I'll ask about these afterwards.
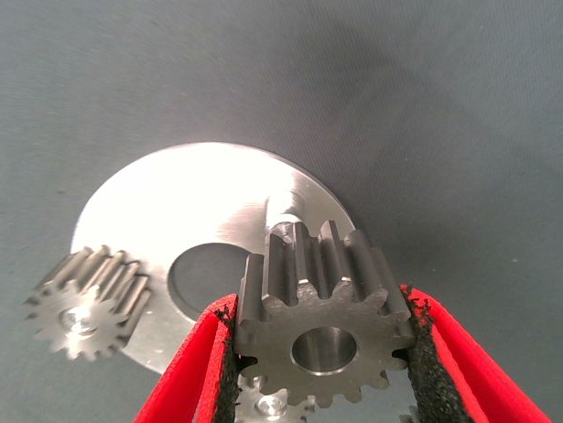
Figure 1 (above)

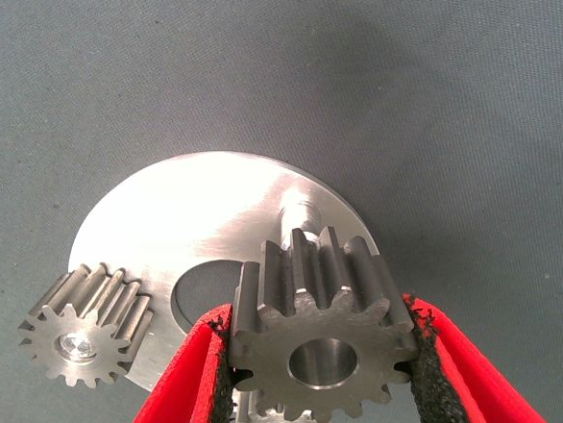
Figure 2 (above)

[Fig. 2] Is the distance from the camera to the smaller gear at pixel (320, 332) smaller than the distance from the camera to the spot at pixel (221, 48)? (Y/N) Y
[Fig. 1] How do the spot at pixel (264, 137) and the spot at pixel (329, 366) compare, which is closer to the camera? the spot at pixel (329, 366)
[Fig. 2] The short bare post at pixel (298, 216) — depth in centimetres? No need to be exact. 13 cm
